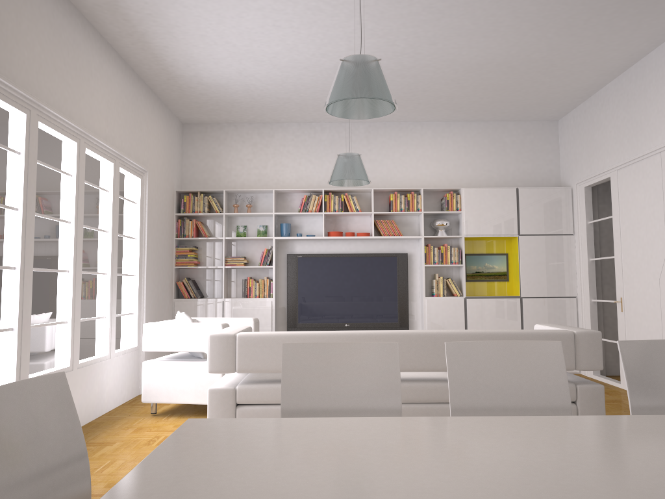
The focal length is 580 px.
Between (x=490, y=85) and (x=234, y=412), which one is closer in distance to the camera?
(x=234, y=412)

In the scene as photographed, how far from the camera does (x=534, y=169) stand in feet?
26.8

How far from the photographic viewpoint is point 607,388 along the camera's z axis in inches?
255

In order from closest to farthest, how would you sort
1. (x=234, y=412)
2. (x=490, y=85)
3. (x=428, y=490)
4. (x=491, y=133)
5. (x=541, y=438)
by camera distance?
(x=428, y=490) < (x=541, y=438) < (x=234, y=412) < (x=490, y=85) < (x=491, y=133)

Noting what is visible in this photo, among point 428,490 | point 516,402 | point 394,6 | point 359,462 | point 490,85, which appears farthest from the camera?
point 490,85

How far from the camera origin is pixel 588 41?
5574 mm

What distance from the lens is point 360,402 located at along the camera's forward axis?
2.27 metres

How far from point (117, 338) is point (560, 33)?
17.1ft

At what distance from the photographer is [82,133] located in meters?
4.88

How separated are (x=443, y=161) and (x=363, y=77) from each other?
497 cm

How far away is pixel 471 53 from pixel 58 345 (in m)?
4.67

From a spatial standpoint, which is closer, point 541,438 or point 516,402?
point 541,438

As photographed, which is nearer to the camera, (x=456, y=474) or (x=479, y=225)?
(x=456, y=474)

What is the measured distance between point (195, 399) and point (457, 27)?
4094 mm

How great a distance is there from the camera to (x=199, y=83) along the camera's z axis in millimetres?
6622

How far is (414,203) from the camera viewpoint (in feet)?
25.7

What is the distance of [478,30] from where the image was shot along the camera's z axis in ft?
17.4

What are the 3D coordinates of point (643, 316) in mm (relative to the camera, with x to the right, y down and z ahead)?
(3245, 826, 6000)

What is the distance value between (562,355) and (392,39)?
397 centimetres

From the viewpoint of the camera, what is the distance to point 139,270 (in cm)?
634

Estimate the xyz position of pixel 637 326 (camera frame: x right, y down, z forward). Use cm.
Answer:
(325, 95, 613)

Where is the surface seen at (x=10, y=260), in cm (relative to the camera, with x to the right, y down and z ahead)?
(-218, 15, 389)

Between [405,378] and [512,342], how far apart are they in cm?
168
